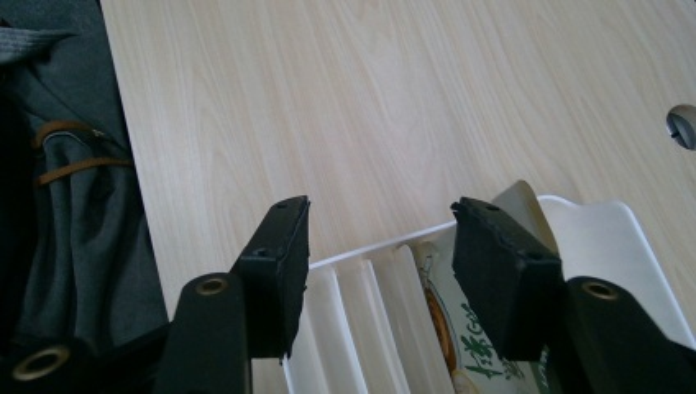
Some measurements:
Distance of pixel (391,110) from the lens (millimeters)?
approximately 335 mm
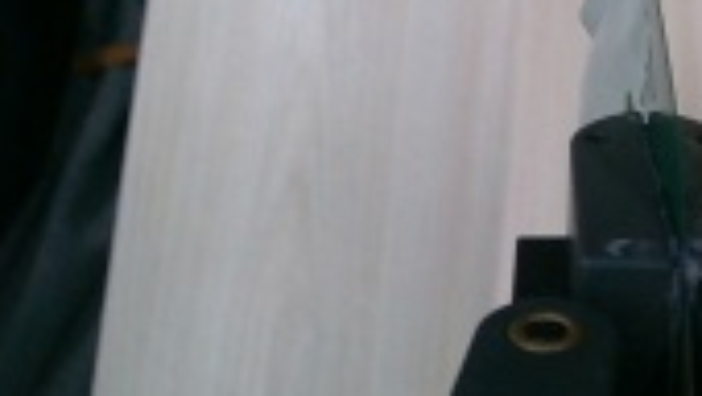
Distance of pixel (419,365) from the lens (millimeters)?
approximately 347 mm
